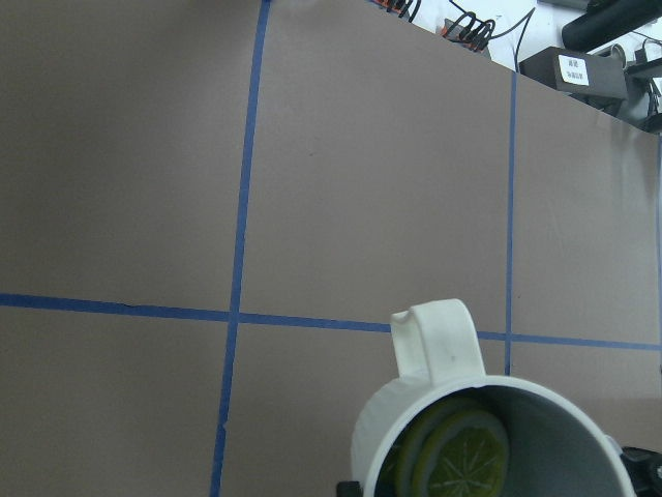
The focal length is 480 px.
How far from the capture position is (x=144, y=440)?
16.70 inches

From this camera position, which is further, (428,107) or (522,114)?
(522,114)

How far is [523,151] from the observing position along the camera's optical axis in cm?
72.2

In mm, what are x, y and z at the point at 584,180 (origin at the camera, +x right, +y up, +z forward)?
(417, 116, 790)

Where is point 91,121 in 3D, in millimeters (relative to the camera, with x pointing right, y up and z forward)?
(-215, 116, 430)

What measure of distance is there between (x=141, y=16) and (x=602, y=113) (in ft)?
2.473

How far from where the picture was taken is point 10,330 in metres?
0.384

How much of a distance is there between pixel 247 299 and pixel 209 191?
0.115 metres

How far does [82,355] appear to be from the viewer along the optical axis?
40.7 centimetres

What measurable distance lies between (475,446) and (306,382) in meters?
0.305

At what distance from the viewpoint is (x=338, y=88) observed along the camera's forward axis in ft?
1.859

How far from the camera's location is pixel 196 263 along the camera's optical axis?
463mm

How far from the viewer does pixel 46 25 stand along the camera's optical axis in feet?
1.376

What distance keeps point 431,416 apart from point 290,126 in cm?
39.0

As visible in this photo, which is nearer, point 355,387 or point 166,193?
point 166,193

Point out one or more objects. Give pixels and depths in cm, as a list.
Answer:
- lemon (465, 460): 21.9 cm

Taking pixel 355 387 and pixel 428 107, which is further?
pixel 428 107

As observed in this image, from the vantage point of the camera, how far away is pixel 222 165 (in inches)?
19.15
